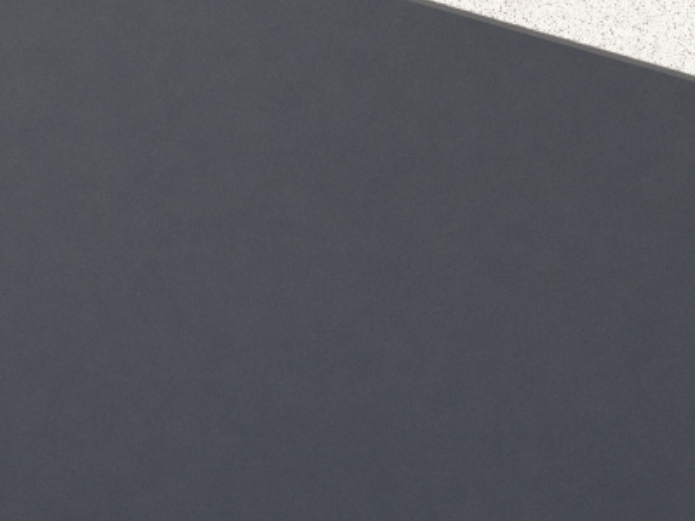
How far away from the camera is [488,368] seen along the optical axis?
236 millimetres

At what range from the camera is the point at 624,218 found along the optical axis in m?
0.227

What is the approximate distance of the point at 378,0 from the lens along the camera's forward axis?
0.213 m

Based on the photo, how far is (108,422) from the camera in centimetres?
23.8

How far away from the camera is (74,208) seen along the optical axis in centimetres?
22.4

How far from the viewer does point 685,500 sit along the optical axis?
0.246m

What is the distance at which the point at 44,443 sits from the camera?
9.43 inches

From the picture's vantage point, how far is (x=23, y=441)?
239 mm
